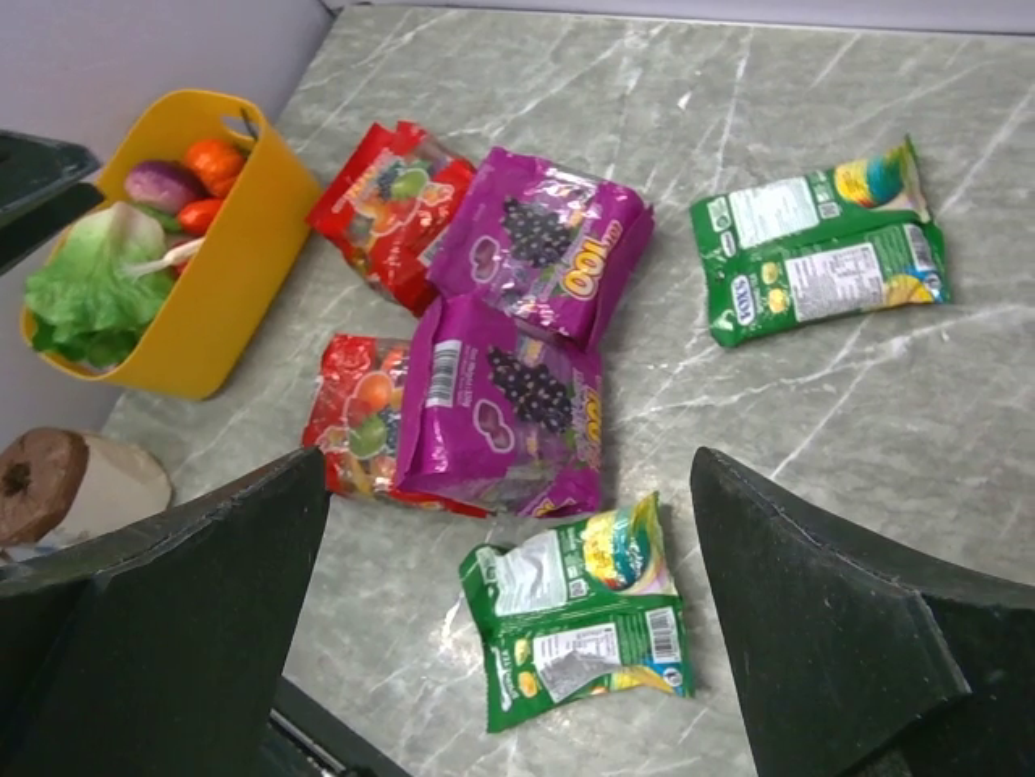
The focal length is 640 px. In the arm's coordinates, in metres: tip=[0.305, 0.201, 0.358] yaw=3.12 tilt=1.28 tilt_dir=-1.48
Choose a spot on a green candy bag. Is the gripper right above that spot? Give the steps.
Green candy bag: pixel (576, 611)
Where the gripper would land: (706, 582)
Gap right in the picture ≈ -0.087 m
Gap up in the picture ≈ -0.019 m
Picture right, in the arm's axes = (cos(yaw), sin(yaw)) = (cos(3.12), sin(3.12)) = (-1.000, 0.022)
Picture up, in the arm's axes = (-sin(yaw), cos(yaw)) = (-0.022, -1.000)
Move = gap right · picture right + gap up · picture up = -0.087 · (-1.000, 0.022) + (-0.019) · (-0.022, -1.000) = (0.087, 0.017) m
New position = tip + move = (0.305, 0.201) + (0.087, 0.017) = (0.392, 0.218) m
Distance to move = √(0.087² + 0.017²) = 0.089 m
Lined up (within 0.02 m)? 0.089 ≥ 0.02, so no
